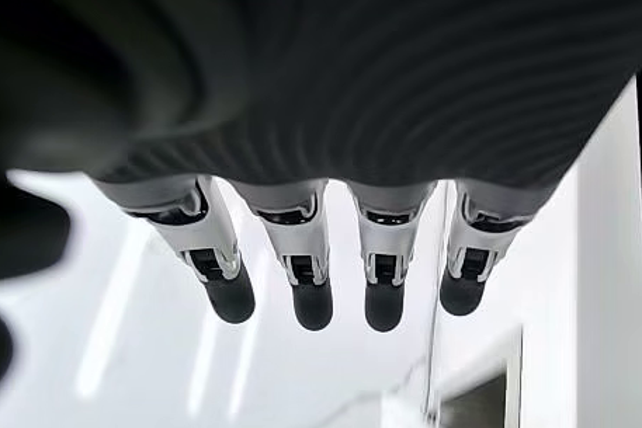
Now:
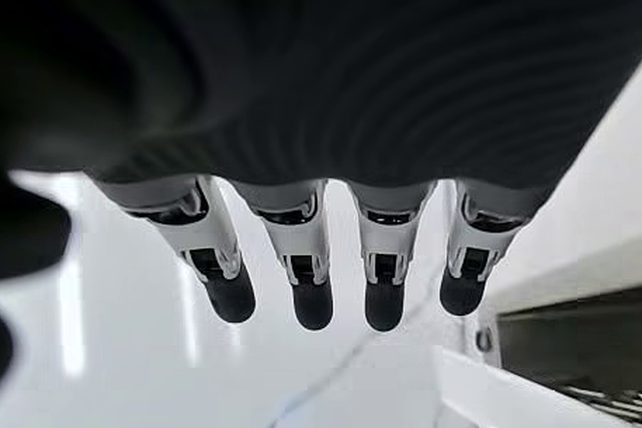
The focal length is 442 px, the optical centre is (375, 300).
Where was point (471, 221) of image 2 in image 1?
on the gripper
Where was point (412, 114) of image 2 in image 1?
on the gripper
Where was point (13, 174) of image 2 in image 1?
on the gripper
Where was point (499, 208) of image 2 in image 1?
on the gripper
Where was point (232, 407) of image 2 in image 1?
out of view
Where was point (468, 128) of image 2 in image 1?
on the gripper
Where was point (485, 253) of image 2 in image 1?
on the gripper
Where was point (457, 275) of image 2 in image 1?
on the gripper
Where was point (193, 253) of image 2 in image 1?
on the gripper
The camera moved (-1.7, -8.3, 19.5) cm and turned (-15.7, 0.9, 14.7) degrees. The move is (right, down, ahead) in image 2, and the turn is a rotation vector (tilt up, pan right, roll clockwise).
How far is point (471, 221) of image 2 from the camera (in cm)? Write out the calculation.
In image 1: it moves with the camera, so can't triangulate
Depth by eye ≈ 11.2 cm
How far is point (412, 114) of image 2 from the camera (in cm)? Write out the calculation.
In image 1: it moves with the camera, so can't triangulate
Depth by eye ≈ 6.1 cm
